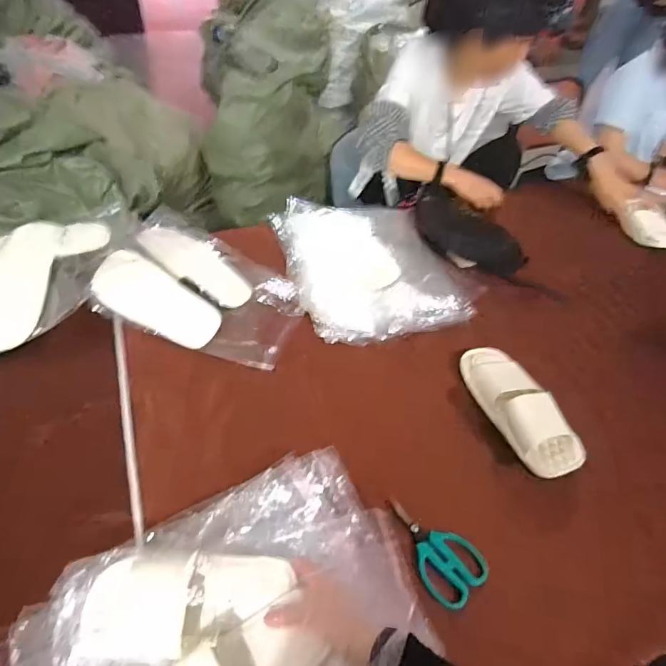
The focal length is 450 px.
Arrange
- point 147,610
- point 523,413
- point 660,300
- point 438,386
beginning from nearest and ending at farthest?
point 147,610, point 523,413, point 438,386, point 660,300

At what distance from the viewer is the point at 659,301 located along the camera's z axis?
3.132 feet

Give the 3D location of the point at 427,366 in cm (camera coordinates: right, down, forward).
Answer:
(17.2, 6.2, 82.2)

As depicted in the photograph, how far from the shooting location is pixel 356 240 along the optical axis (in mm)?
1033

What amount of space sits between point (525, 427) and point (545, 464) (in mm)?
60

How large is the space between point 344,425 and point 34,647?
465 millimetres

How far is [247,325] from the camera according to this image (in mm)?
843

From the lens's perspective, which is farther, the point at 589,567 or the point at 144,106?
the point at 144,106

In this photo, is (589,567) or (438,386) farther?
(438,386)

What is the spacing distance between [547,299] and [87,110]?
1723 mm

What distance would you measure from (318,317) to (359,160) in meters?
0.819

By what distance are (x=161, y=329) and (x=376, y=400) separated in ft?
1.301

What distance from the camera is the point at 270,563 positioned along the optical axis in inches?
22.33

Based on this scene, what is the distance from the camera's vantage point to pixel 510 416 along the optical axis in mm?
707

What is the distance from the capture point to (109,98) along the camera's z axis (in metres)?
1.735

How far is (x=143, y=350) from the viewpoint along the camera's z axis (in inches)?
30.56

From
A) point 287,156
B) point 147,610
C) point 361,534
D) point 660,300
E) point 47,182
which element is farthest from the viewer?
point 287,156

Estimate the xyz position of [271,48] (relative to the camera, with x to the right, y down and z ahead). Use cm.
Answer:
(-33.6, -154.8, 245.8)

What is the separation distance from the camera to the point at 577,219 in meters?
1.210

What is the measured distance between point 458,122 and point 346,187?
0.411m

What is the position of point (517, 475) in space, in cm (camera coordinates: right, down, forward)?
(28.3, 21.8, 69.3)

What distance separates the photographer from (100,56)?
2.204 m

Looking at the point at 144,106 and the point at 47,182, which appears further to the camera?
the point at 144,106
